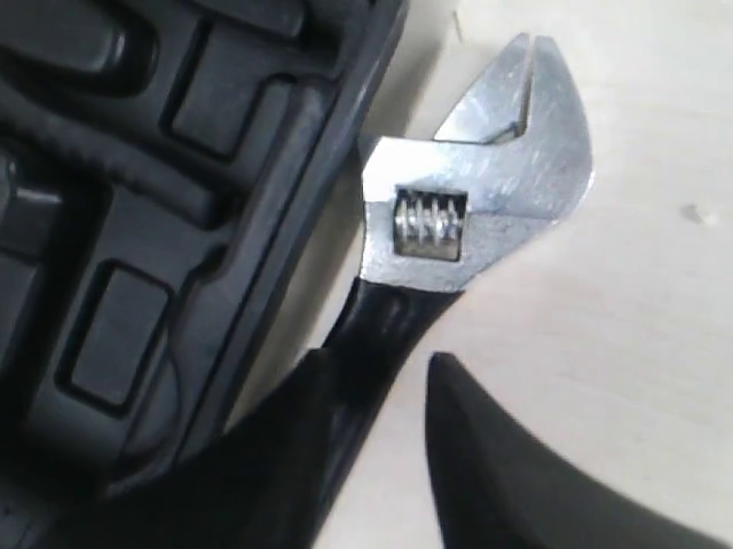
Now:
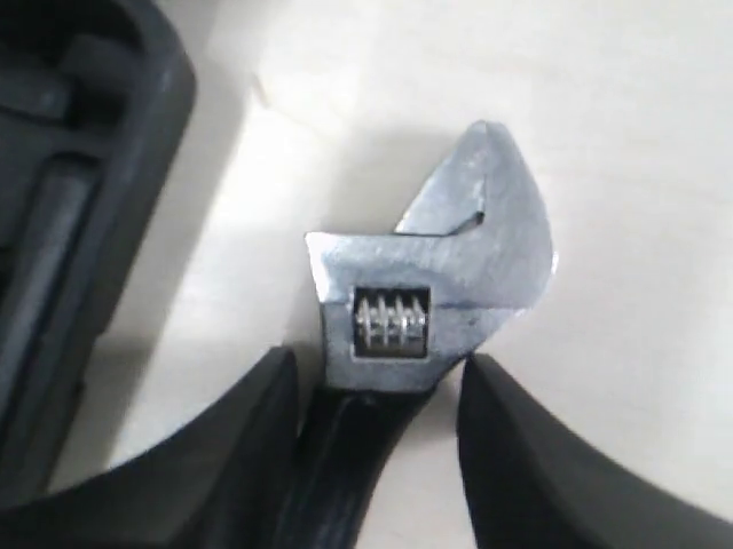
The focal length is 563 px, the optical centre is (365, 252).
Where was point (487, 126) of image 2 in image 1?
moved
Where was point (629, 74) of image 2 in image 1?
out of view
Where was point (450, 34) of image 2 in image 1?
out of view
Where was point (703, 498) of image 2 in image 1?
out of view
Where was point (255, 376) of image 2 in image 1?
on the gripper
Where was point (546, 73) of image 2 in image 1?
out of view
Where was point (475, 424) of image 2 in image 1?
on the gripper
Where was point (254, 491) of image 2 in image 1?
on the gripper
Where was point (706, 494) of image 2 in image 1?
out of view
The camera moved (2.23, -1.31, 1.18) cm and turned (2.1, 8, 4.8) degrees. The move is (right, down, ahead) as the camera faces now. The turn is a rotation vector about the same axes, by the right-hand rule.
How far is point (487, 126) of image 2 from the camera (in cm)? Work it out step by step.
Same point in image 1: it moved, so can't triangulate
Depth ≈ 11.0 cm
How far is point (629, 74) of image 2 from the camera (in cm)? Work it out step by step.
Same point in image 1: out of view, so can't triangulate
Depth ≈ 12.3 cm
